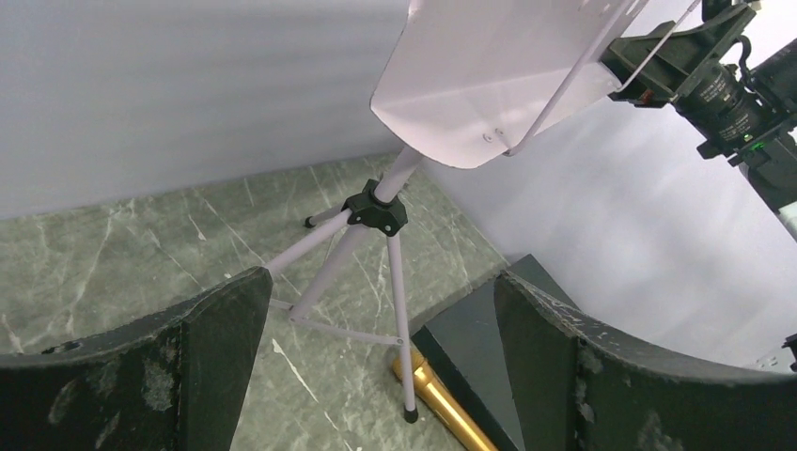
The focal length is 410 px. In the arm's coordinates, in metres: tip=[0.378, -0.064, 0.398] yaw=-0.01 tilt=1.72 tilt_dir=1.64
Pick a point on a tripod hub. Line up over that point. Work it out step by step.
Tripod hub: pixel (376, 209)
Where the gripper would land: below the image
Offset right in the image ≈ 0.046 m
Offset up in the image ≈ 0.199 m
Image right, in the arm's axes = (cos(yaw), sin(yaw)) = (cos(-0.01), sin(-0.01)) = (1.000, -0.010)
Image up, in the arm's axes = (-sin(yaw), cos(yaw)) = (0.010, 1.000)
Move = offset right · image right + offset up · image up = 0.046 · (1.000, -0.010) + 0.199 · (0.010, 1.000) = (0.048, 0.199) m
Target = tip + move = (0.378, -0.064) + (0.048, 0.199) = (0.426, 0.135) m
Distance to move = √(0.048² + 0.199²) = 0.205 m
Lined up already (within 0.02 m)? 0.205 ≥ 0.02, so no
